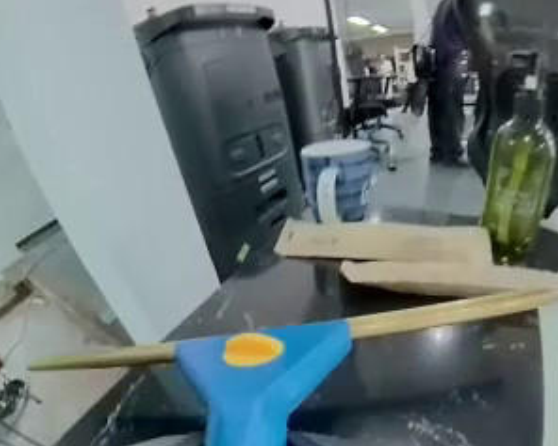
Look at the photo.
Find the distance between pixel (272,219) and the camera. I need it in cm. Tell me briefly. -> The depth is 120.2 cm.
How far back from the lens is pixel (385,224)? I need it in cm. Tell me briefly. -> Close to 30.3 cm.
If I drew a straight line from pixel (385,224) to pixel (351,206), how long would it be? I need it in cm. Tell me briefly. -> Around 4.5 cm.
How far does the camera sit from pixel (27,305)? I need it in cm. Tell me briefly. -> 208.5 cm, roughly.
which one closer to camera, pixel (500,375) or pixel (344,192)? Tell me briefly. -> Closer: pixel (500,375)
